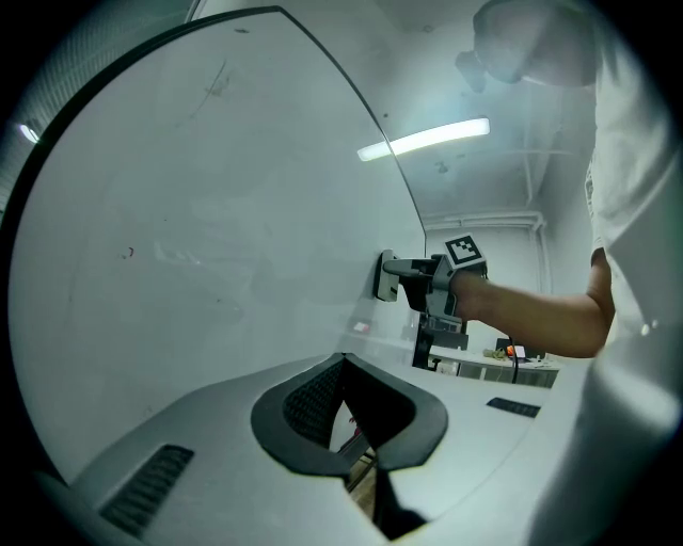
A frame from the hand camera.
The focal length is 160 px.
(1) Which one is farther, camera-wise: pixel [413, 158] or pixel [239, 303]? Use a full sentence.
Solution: When pixel [413, 158] and pixel [239, 303] are compared by camera distance, the farther is pixel [413, 158].
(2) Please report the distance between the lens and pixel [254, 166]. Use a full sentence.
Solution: The camera is separated from pixel [254, 166] by 13.0 centimetres.
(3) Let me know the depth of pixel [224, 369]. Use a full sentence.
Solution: The distance between the lens and pixel [224, 369] is 11.3 centimetres.
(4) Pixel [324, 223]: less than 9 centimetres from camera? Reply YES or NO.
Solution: NO
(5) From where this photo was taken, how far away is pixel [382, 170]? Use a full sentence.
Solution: The distance between the lens and pixel [382, 170] is 39.1 centimetres.
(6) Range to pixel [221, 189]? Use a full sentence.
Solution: From where the picture was taken, pixel [221, 189] is about 10.9 centimetres away.
